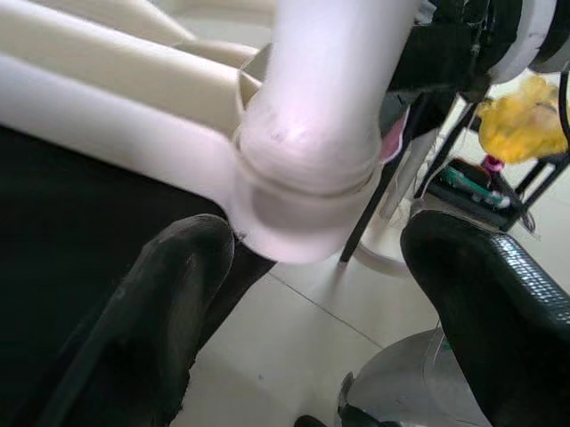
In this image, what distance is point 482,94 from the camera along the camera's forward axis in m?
0.187

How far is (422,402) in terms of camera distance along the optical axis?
0.369 m

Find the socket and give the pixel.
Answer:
(302,187)

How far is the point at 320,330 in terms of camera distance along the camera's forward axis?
2.808 feet

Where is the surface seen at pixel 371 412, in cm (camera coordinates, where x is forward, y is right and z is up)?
(47.3, 10.9, -26.6)

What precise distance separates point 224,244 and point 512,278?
0.066 m

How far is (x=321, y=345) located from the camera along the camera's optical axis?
840 mm

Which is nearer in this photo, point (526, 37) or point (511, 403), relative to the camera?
point (511, 403)

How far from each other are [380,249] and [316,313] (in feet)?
0.838

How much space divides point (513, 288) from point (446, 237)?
0.073 ft

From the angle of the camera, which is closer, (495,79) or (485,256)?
(485,256)

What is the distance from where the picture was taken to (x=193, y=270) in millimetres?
77

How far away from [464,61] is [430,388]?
0.306m

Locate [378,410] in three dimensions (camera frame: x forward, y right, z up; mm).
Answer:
(453, 113, -252)

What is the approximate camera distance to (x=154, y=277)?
6.6 centimetres

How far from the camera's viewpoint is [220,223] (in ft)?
0.316

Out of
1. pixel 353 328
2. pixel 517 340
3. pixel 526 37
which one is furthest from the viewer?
pixel 353 328

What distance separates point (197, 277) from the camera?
80mm
